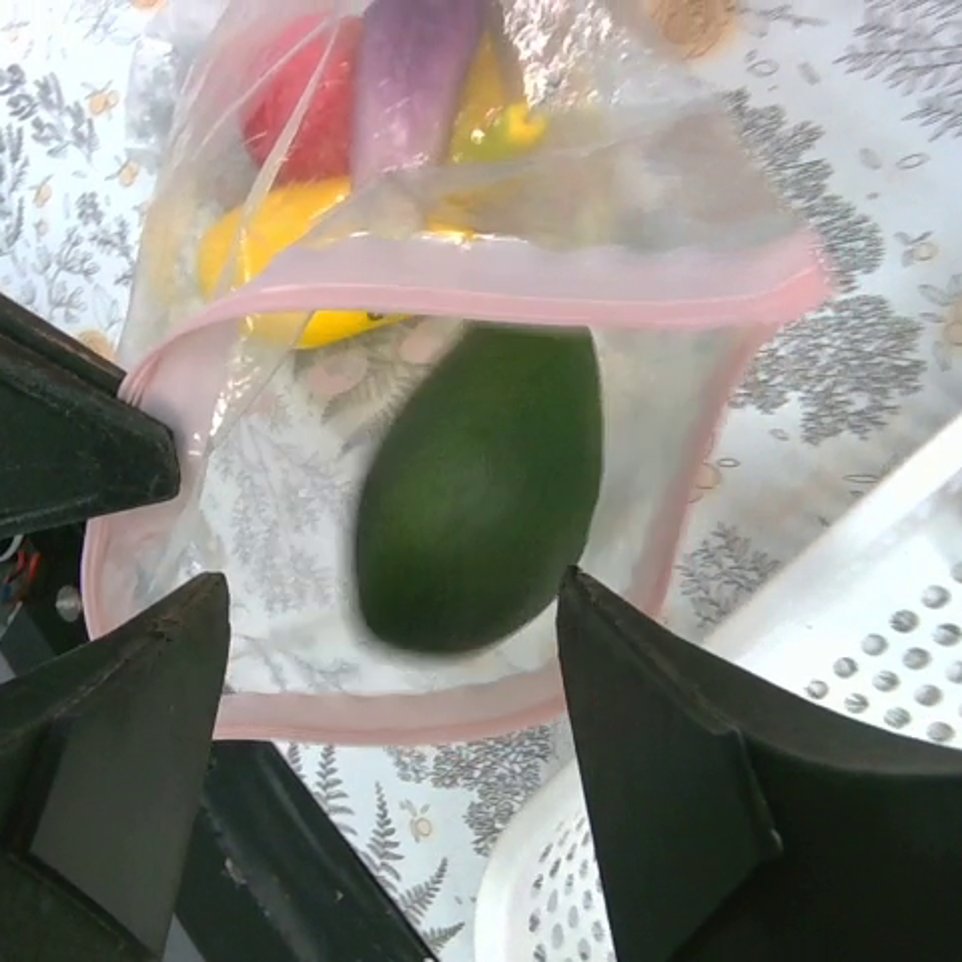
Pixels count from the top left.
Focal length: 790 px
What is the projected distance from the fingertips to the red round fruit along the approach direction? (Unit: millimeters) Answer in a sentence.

The gripper's remaining advance to be level with the red round fruit is 206 mm.

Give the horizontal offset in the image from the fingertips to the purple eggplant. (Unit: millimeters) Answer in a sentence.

The lateral move that lines the hand up with the purple eggplant is 7 mm right.

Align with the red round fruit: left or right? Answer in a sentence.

To reach the red round fruit, the hand has to go left.

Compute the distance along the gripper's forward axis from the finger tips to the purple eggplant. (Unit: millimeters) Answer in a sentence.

Along the tool axis, the purple eggplant sits beyond the tool tip by 213 mm.

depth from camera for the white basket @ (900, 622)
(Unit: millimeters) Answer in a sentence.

The white basket lies at roughly 254 mm from the camera.

